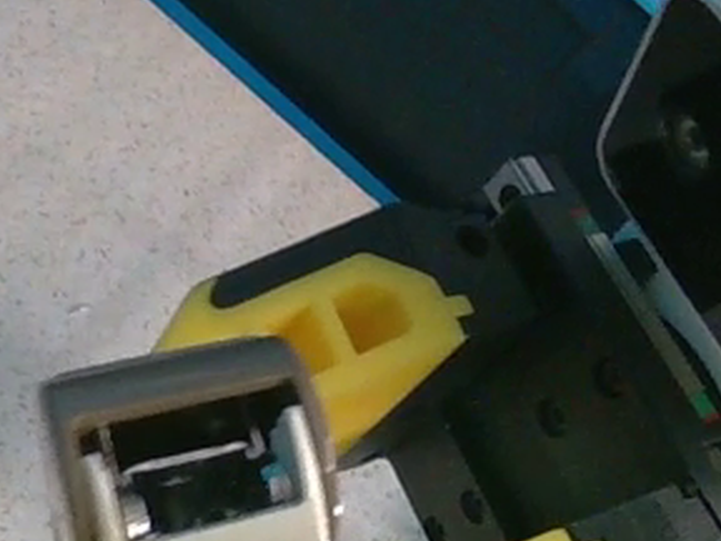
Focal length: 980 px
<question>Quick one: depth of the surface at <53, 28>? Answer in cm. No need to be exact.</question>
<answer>56 cm</answer>
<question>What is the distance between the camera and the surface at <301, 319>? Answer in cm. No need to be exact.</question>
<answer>15 cm</answer>
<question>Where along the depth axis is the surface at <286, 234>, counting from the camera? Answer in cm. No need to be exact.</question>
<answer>59 cm</answer>
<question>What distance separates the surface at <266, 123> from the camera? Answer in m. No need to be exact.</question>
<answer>0.66 m</answer>
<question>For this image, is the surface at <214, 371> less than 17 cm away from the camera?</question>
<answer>yes</answer>
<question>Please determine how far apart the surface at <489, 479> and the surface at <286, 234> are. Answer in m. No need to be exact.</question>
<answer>0.42 m</answer>
